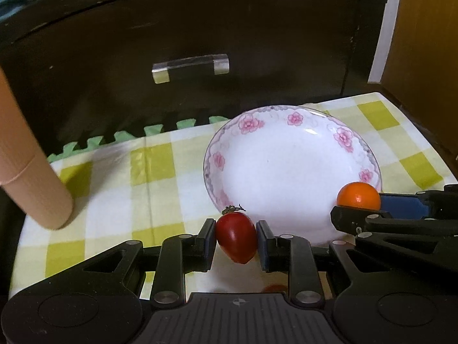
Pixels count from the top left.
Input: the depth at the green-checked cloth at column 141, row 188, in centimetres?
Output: 25.5
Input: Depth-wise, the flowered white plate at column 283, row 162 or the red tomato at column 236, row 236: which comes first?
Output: red tomato
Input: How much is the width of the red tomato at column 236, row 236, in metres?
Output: 0.024
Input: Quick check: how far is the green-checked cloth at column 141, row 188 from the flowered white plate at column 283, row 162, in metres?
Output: 0.162
